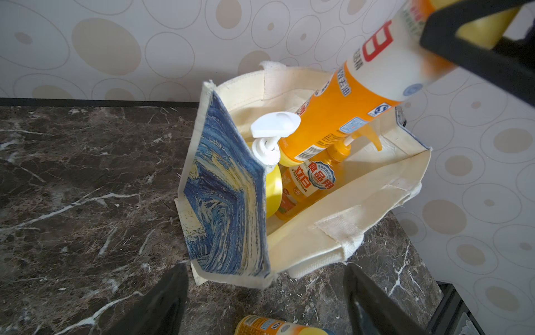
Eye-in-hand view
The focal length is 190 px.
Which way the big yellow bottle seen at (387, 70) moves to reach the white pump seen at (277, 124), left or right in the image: left.
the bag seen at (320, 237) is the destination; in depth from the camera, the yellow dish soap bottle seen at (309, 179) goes closer
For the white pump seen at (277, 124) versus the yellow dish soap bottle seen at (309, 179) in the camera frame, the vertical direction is up.
